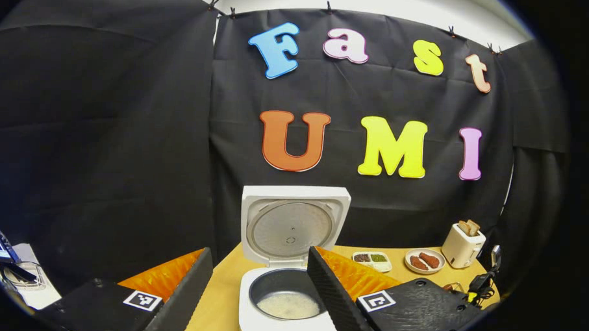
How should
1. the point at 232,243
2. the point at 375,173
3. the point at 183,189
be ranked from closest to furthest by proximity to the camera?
the point at 183,189
the point at 375,173
the point at 232,243

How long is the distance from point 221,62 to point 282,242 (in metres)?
0.948

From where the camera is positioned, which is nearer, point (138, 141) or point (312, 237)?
point (312, 237)

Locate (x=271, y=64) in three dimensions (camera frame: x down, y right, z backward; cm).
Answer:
(-53.6, -9.6, -86.1)

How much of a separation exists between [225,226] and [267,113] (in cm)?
65.9

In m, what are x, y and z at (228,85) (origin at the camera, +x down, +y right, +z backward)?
(-0.434, -0.306, -0.880)

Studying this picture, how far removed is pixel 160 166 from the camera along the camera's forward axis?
2.194ft

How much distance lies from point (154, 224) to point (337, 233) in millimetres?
678

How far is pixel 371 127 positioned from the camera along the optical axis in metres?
0.843

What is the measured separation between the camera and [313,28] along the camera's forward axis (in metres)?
0.810

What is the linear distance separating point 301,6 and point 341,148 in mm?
899

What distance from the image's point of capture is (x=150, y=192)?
63.7cm

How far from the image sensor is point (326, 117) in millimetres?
865

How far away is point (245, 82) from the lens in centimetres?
88.4

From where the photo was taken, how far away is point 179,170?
2.476 ft

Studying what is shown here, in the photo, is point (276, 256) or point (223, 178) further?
point (223, 178)

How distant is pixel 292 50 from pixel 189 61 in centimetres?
47.6

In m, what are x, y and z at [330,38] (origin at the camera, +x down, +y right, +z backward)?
(-0.680, 0.194, -0.808)

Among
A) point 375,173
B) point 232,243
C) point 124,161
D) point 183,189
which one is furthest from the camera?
point 232,243

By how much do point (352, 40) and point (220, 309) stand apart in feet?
4.085

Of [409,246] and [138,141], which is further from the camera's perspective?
[409,246]

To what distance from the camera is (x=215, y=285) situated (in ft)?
1.530

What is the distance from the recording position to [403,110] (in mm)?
812
